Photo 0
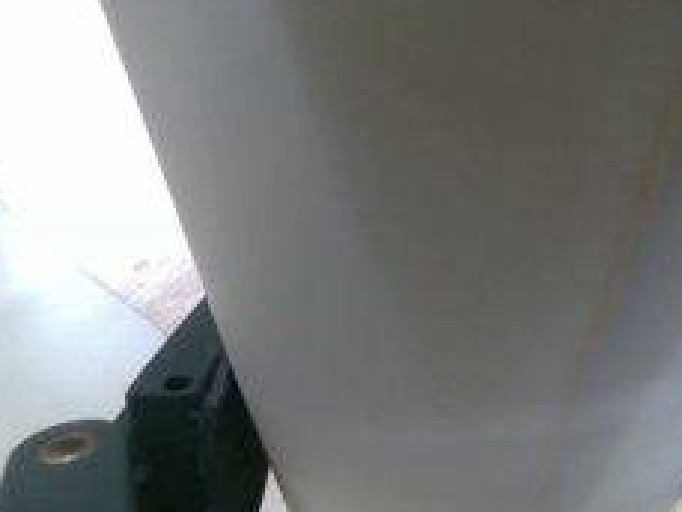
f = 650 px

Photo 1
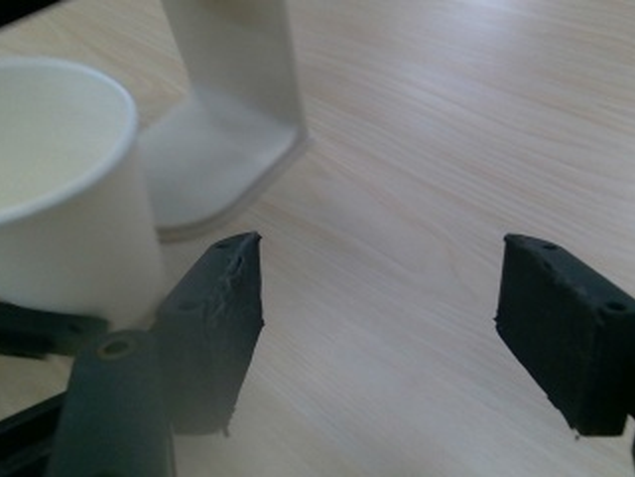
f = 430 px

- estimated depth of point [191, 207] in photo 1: 26.0 cm
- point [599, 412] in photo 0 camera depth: 6.0 cm
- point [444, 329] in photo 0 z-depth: 5.5 cm
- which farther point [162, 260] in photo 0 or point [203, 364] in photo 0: Point [162, 260] in photo 0
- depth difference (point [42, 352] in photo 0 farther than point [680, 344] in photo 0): 10.0 cm
